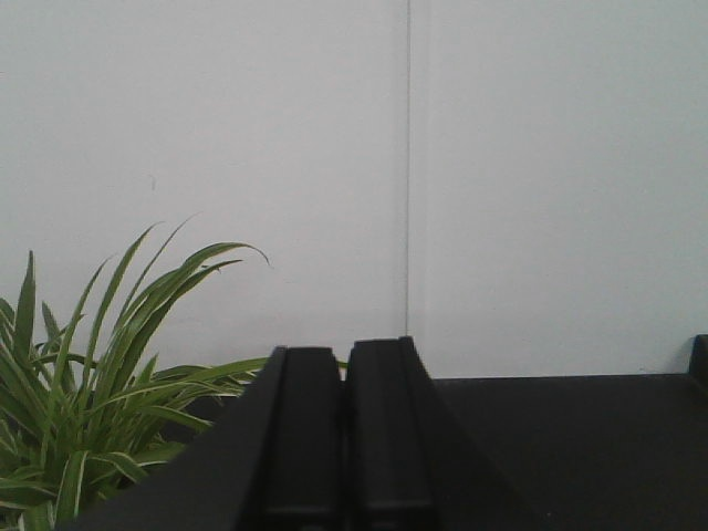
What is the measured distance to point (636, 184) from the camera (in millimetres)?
781

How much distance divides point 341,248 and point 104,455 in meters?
0.444

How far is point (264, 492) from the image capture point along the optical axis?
0.076 metres

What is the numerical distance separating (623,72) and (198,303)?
0.676 meters

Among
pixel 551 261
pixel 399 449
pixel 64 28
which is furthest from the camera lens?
pixel 551 261

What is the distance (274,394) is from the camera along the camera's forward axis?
0.318 ft

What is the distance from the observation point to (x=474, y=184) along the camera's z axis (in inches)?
30.52

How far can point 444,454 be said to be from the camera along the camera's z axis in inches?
3.16

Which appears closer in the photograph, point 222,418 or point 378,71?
point 222,418

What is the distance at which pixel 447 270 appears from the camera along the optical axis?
0.812 m

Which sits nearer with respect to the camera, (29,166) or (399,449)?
(399,449)

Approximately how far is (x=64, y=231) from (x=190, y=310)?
0.683 feet

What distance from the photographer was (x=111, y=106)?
0.732 meters

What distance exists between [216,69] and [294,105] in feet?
0.368

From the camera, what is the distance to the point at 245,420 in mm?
89

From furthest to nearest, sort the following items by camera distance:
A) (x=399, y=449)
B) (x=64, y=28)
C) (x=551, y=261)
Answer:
1. (x=551, y=261)
2. (x=64, y=28)
3. (x=399, y=449)

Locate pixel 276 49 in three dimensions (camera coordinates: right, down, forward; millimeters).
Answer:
(-88, -251, 719)

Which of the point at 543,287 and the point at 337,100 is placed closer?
the point at 337,100

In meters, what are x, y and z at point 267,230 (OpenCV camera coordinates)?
(-0.110, -0.014, 0.786)

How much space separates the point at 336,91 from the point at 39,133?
405 mm

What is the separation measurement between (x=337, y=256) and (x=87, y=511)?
73.5 cm

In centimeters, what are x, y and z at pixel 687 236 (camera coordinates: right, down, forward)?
(50.2, -0.6, 80.4)

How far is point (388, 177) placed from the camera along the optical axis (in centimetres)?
77.0
